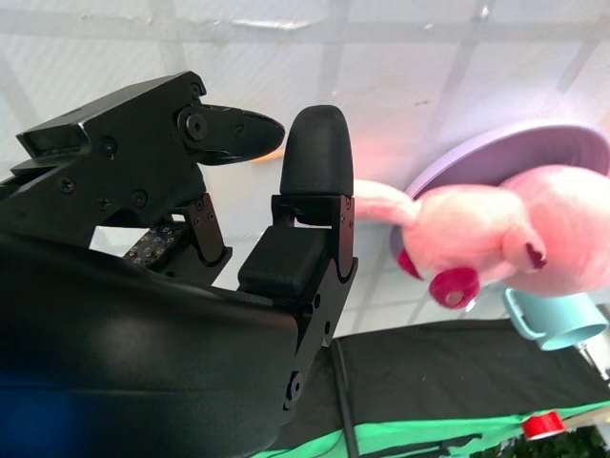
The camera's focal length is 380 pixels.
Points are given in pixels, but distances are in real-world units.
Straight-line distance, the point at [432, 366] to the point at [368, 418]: twenty-one centimetres.
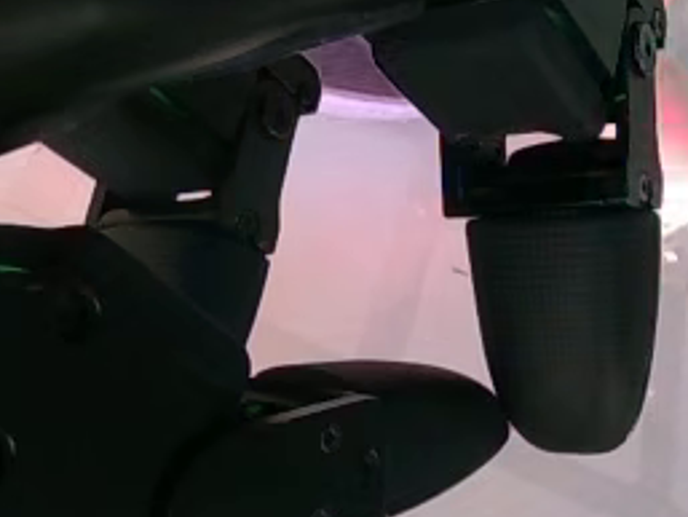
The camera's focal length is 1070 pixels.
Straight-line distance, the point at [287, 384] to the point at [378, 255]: seventeen centimetres.
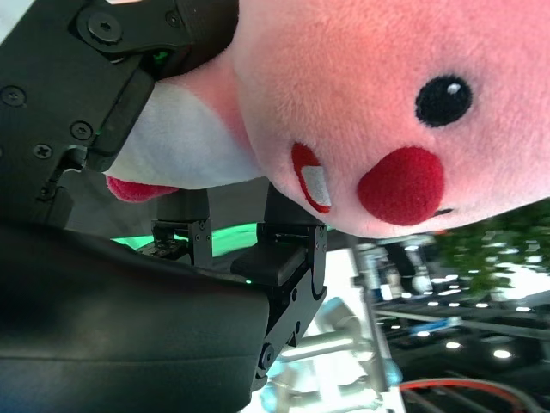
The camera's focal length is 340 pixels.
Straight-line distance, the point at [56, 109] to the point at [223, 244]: eighty-eight centimetres.
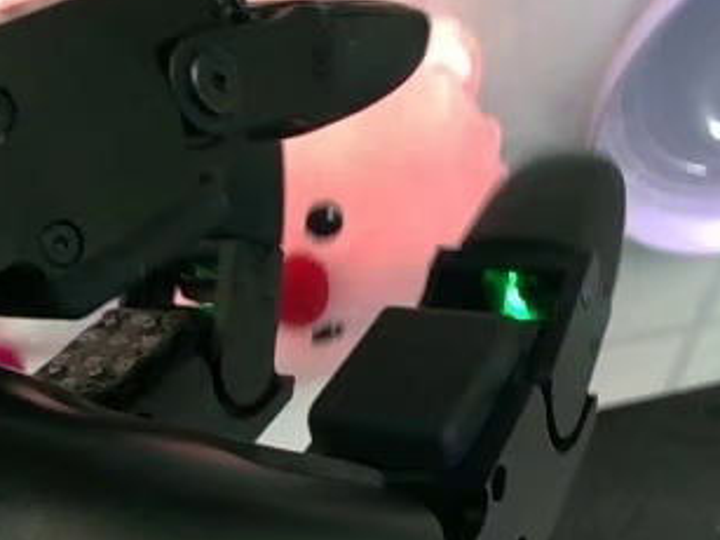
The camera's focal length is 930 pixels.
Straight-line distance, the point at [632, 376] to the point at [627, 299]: eleven centimetres.
